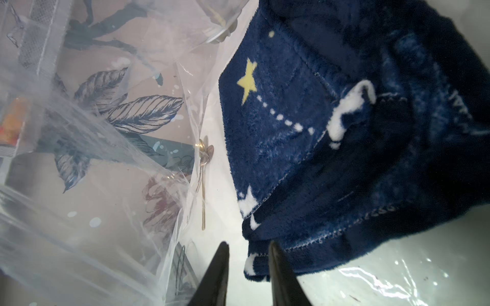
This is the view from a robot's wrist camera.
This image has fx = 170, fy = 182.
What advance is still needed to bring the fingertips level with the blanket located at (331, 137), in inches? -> Around 3.0in to go.
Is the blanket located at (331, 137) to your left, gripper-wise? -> No.
